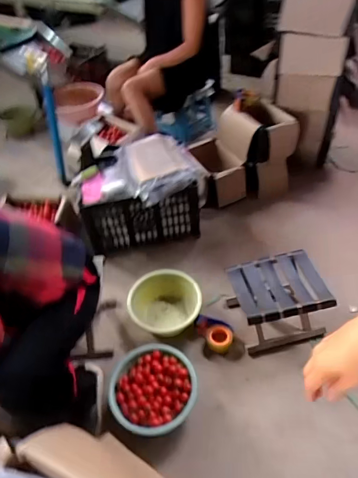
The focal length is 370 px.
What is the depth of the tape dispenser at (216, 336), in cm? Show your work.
Opposite edges: (194, 323), (232, 342)
True span ~ 14.9 cm
Apparent span = sqrt((232 - 194)**2 + (342 - 323)**2) = 42 px
Depth = focal length * true span / apparent span = 370 * 14.9 / 42 = 131.3 cm
